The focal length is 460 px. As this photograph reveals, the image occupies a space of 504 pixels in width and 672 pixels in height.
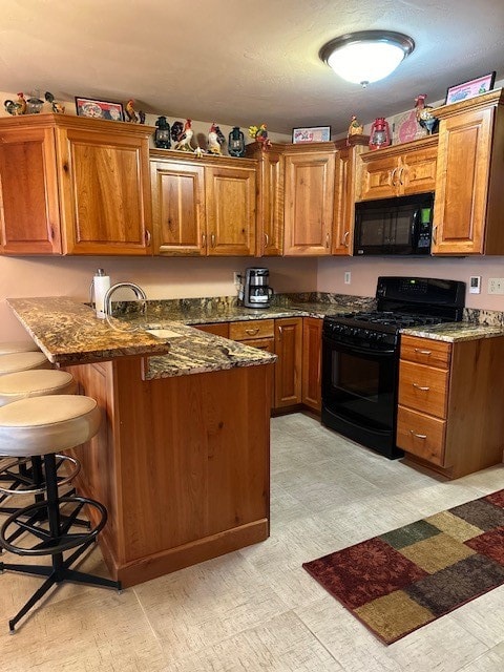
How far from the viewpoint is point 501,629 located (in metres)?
1.69

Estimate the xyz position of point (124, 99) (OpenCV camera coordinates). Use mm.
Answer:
(-902, -1674, 3234)

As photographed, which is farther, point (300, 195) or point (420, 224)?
point (300, 195)

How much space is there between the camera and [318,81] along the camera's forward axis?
9.43ft

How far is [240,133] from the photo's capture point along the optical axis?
374 cm

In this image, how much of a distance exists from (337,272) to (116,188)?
2.17 metres

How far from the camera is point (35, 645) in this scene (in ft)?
5.25

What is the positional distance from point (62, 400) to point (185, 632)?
972 millimetres

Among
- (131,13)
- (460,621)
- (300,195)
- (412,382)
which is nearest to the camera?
(460,621)

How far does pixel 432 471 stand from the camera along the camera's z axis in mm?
2938

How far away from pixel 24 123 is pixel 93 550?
2.58 meters

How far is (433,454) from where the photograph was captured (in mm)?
2809

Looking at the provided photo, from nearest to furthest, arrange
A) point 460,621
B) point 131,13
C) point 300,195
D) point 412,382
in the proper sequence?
point 460,621 < point 131,13 < point 412,382 < point 300,195

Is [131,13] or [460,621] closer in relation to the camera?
[460,621]

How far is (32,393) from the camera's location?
195 cm

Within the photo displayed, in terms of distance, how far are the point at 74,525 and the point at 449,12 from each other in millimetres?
3009

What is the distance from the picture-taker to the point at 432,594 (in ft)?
6.08

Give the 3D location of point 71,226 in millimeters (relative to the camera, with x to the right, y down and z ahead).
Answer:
(-1189, -725, 3021)

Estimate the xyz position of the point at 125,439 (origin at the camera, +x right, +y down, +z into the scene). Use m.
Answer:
(-0.50, 0.41, 1.80)

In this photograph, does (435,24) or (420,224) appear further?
(420,224)

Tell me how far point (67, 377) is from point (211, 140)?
2333mm

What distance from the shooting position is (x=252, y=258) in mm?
4223

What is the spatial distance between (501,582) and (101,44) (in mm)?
3183
